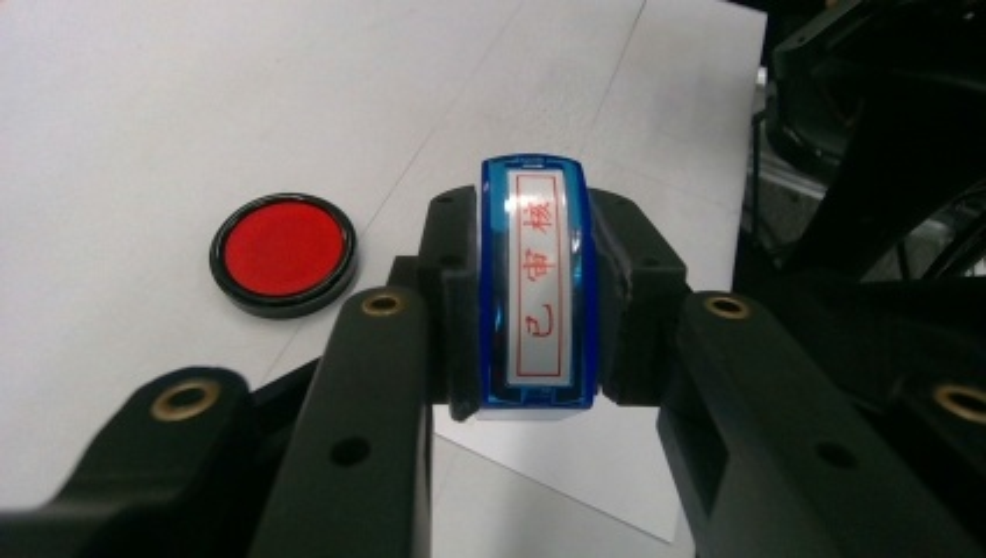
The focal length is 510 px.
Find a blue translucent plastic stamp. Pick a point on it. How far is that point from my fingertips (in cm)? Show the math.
Where the fingertips would meet: at (515, 257), depth ≈ 10.8 cm
Blue translucent plastic stamp: at (538, 356), depth ≈ 9.8 cm
Forward = object depth - fingertip depth = 9.8 - 10.8 = -1.0 cm
Right of the fingertips ≈ 0.4 cm
Down from the fingertips ≈ 2.0 cm
Total distance = √(forward² + right² + down²) = √((-1.0)² + 0.4² + 2.0²) = 2.3 cm
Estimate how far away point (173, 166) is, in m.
0.279
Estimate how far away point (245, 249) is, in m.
0.244
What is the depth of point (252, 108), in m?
0.310
